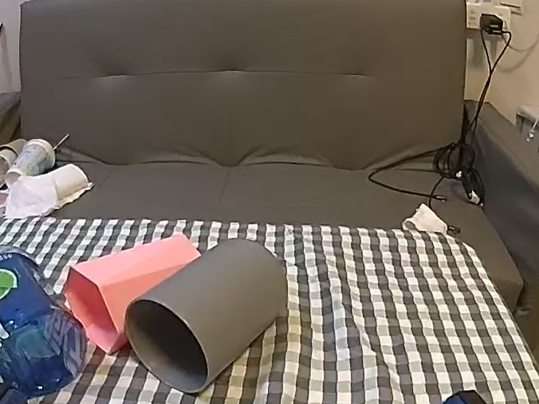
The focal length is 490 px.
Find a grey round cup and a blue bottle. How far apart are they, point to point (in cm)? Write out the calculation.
Grey round cup: at (176, 343), depth ≈ 34.8 cm
Blue bottle: at (29, 336), depth ≈ 28.2 cm
Offset in the image plane ≈ 8.6 cm
Depth offset = 34.8 − 28.2 = 6.6 cm
Straight-line distance = √(offset in the image plane² + depth offset²) = √(8.6² + 6.6²) = 10.8 cm
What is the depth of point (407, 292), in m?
0.41
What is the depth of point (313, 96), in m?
1.14
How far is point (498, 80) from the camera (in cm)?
118.3
